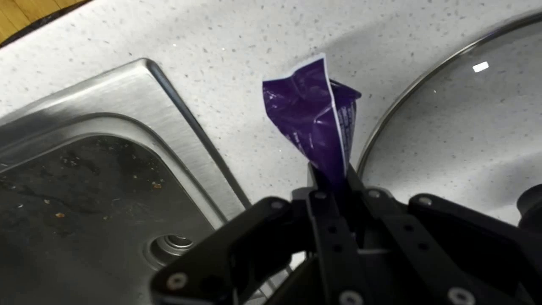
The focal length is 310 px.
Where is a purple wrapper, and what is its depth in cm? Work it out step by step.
Location: (302, 106)
Opposite edges: (291, 142), (350, 87)
Span in pixels = sqrt((350 - 291)**2 + (142 - 87)**2) = 81 px
Physical span ~ 3.7 cm
Depth = focal length * physical span / span in pixels = 310 * 3.7 / 81 = 14.2 cm
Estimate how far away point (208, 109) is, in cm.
24.1
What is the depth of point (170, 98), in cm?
23.4
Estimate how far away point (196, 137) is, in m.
0.253
